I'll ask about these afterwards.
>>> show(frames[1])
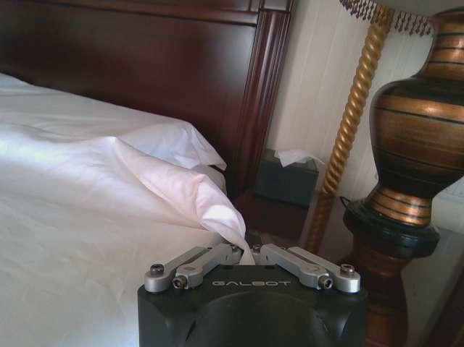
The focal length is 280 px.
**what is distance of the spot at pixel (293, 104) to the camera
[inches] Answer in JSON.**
{"estimate_in": 28}

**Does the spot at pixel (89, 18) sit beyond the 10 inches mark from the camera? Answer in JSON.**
{"estimate": true}

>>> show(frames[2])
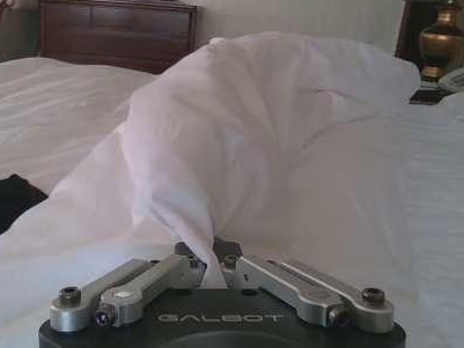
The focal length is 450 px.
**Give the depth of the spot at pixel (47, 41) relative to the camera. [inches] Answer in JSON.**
{"estimate_in": 122}

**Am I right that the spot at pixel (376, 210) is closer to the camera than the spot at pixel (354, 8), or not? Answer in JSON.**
{"estimate": true}

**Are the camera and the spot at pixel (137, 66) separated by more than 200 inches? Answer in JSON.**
{"estimate": false}

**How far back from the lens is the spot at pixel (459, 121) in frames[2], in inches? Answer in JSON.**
{"estimate_in": 64}

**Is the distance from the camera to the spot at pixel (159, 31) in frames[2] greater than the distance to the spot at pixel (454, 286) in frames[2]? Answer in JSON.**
{"estimate": true}

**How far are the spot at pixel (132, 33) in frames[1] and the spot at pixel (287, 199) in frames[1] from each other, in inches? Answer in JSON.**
{"estimate_in": 23}

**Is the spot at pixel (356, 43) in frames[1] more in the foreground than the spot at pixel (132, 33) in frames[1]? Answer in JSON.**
{"estimate": true}

